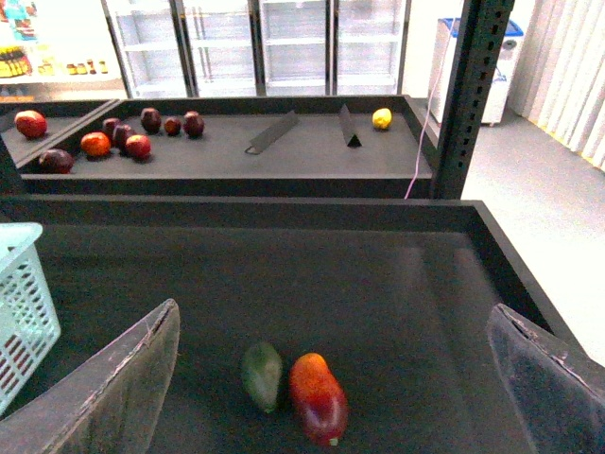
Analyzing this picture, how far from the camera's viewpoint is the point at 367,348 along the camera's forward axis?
566 mm

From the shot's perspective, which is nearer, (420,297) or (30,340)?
(30,340)

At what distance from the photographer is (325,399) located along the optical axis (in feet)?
1.460

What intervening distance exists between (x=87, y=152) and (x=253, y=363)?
3.484 feet

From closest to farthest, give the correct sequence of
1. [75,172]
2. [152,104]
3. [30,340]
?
1. [30,340]
2. [75,172]
3. [152,104]

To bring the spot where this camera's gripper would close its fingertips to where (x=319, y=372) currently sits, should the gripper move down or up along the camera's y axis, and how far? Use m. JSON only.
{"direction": "down", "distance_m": 0.156}

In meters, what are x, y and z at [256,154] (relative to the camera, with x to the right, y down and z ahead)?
(-0.146, -0.244, 1.196)

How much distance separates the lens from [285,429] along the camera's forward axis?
46.1 centimetres

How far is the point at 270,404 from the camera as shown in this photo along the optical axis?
467 mm

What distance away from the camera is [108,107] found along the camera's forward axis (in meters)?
1.475

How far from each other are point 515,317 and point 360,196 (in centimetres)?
82.5

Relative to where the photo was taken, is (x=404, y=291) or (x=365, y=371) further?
(x=404, y=291)

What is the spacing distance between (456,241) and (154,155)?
0.942m

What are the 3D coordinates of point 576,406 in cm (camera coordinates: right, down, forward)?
(5.3, 3.4, 7.2)

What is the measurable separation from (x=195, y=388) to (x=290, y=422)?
140 mm

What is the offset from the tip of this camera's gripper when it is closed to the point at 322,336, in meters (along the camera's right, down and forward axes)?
(0.024, 0.141, 0.486)

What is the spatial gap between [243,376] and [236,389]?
0.099ft

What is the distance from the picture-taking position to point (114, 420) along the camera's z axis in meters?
0.071

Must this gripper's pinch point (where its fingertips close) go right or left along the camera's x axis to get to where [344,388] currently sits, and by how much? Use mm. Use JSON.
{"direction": "right", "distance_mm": 49}

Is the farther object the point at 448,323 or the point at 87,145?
the point at 87,145

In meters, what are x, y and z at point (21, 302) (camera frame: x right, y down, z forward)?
(-0.367, 0.092, 0.487)

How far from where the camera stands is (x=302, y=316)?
24.52 inches

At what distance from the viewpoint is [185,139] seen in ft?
4.352

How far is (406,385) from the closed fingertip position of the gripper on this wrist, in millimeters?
474

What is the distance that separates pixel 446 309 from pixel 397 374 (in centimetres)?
16.7

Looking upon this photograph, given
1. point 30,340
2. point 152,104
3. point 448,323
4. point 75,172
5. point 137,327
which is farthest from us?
point 152,104

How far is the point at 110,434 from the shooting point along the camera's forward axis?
70 mm
